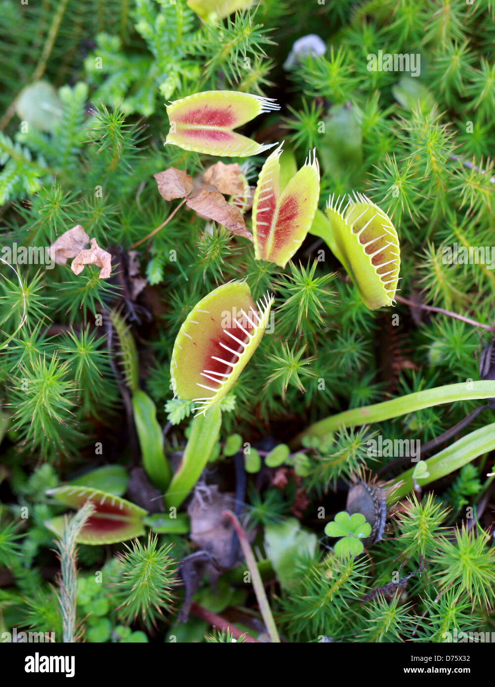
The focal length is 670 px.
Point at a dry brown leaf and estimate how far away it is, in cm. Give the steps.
Position in the image: (219, 211)
Edges: (195, 195), (252, 236)
Apparent span = sqrt((252 - 195)^2 + (236 - 195)^2) = 70 px
True span ≈ 1.4 cm
Distance = focal length * true span / apparent span = 670 * 1.4 / 70 = 13.4 cm
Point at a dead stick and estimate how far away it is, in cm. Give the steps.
Position in the image: (255, 578)
Edges: (230, 510), (277, 641)
Apparent span = sqrt((277 - 230)^2 + (641 - 510)^2) = 139 px
True span ≈ 2.9 cm
Distance = focal length * true span / apparent span = 670 * 2.9 / 139 = 14.0 cm
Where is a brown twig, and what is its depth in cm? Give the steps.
Position in the image: (157, 227)
Edges: (130, 250), (186, 199)
Apparent span = sqrt((186 - 130)^2 + (250 - 199)^2) = 76 px
True span ≈ 1.7 cm
Distance = focal length * true span / apparent span = 670 * 1.7 / 76 = 15.0 cm
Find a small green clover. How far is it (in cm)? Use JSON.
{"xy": [348, 533], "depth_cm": 13.5}
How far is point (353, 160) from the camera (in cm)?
15.9
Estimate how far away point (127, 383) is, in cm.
15.1
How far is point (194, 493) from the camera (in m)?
0.152
